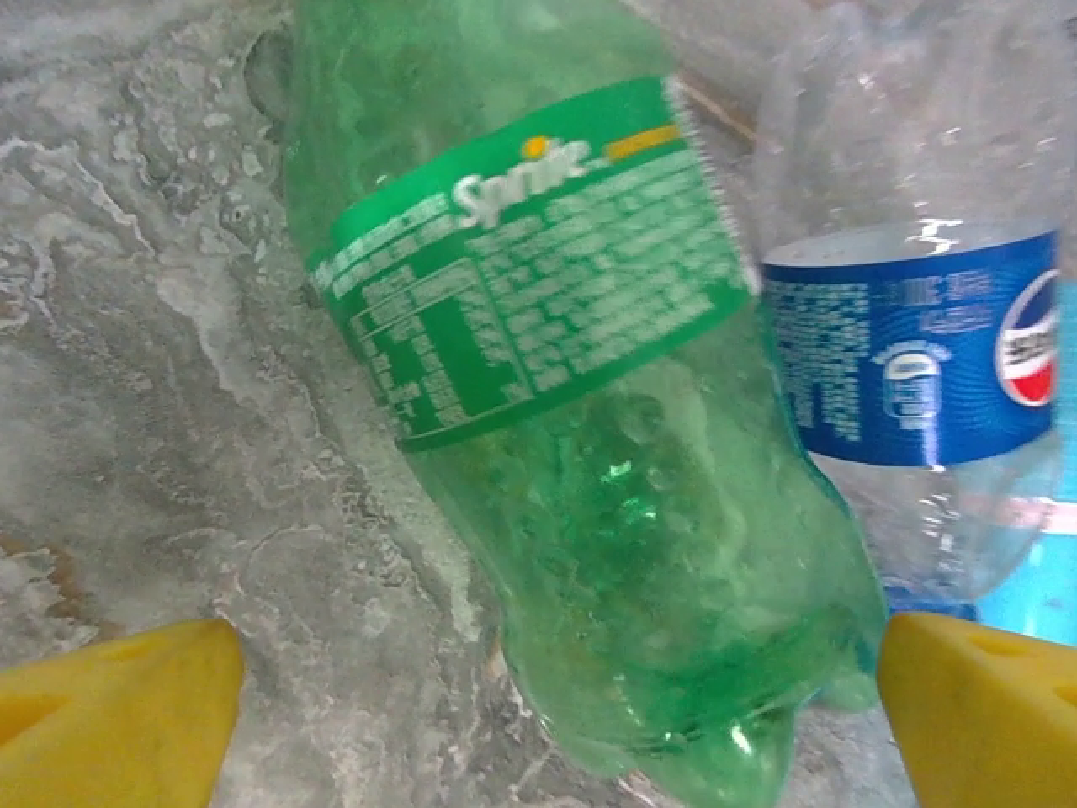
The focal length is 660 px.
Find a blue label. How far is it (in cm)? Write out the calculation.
Location: (917, 361)
Opposite edges: (911, 259), (916, 465)
Size in the image = sqrt((916 - 911)^2 + (465 - 259)^2) = 206 px
True size ≈ 4.0 cm
Depth = focal length * true size / size in the image = 660 * 4.0 / 206 = 12.8 cm
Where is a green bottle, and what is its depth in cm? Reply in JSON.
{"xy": [514, 236], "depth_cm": 7.4}
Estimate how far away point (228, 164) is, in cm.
10.8
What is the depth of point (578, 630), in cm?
8.9
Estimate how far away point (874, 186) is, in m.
0.120
